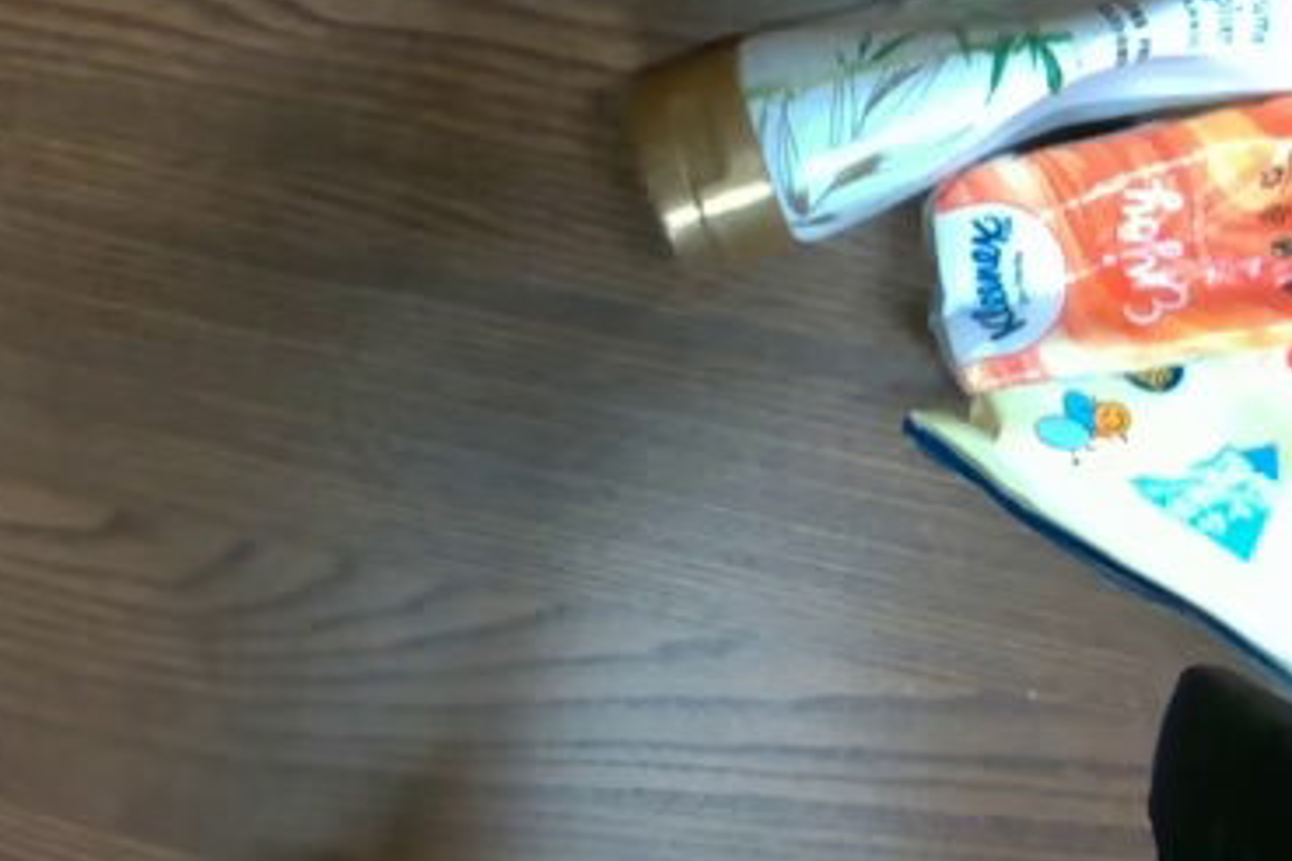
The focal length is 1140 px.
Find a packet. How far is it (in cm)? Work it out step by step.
Position in the image: (1139, 250)
Endpoints: (1109, 138), (1153, 362)
Apparent size = √((1153 - 1109)² + (362 - 138)²) = 228 px
True size ≈ 4.7 cm
Distance = focal length × true size / apparent size = 1140 × 4.7 / 228 = 23.5 cm
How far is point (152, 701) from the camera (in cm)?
35.7
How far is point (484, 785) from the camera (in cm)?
34.8
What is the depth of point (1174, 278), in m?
0.23
